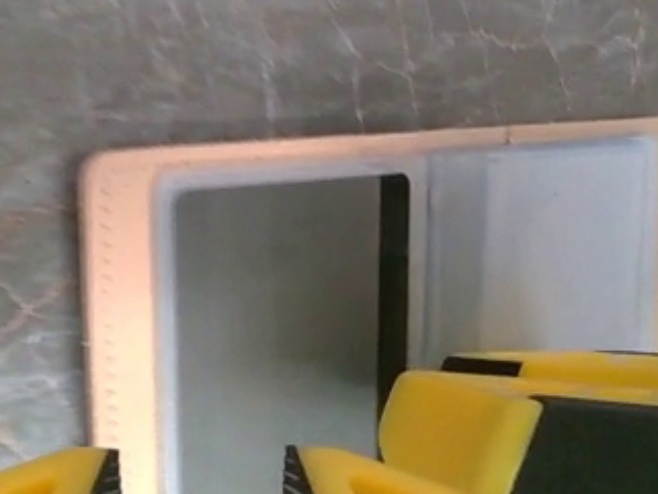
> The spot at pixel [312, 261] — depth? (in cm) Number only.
16.2
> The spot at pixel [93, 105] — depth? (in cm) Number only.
13.6
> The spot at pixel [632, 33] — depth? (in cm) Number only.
21.3
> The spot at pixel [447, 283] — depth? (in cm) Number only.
18.5
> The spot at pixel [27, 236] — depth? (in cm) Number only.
13.4
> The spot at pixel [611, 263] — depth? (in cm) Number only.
21.6
